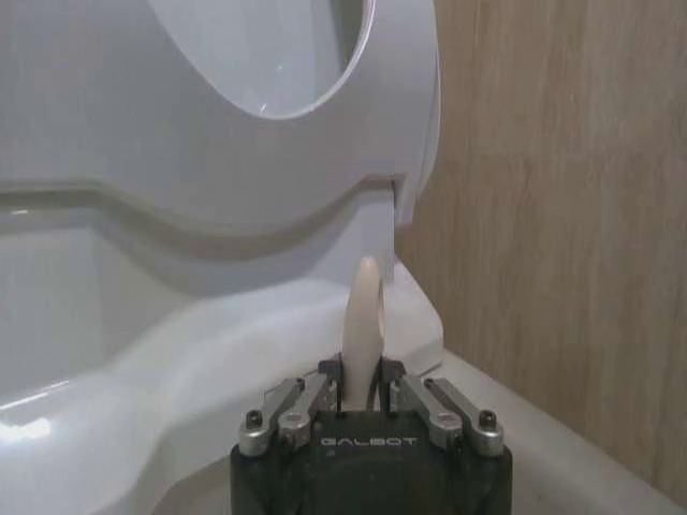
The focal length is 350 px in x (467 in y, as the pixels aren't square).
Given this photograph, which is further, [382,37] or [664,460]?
[664,460]

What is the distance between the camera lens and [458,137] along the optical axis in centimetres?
62.2

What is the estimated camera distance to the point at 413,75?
33.2 centimetres

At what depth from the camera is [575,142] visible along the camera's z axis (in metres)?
0.484

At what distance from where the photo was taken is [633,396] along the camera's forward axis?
44.9 cm

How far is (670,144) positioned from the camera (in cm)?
41.1

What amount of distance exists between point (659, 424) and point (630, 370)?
0.173 feet

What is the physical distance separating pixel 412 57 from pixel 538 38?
31.1 cm

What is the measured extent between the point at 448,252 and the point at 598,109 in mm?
276

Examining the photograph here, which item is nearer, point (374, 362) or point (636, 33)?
point (374, 362)

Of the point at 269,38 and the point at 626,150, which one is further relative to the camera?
the point at 626,150

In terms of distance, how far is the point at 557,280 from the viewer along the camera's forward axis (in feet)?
1.680

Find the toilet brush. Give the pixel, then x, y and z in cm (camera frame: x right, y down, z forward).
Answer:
(361,323), at (0.9, 2.4, 18.6)

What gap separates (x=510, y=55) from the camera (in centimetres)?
54.7

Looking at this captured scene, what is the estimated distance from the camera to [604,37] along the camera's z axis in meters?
0.453

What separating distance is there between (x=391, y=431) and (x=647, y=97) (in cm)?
50.6

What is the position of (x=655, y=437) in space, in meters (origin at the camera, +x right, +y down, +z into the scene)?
(0.392, 0.163, 0.435)

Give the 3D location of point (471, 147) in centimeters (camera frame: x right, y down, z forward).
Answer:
(22.3, -15.1, 60.5)
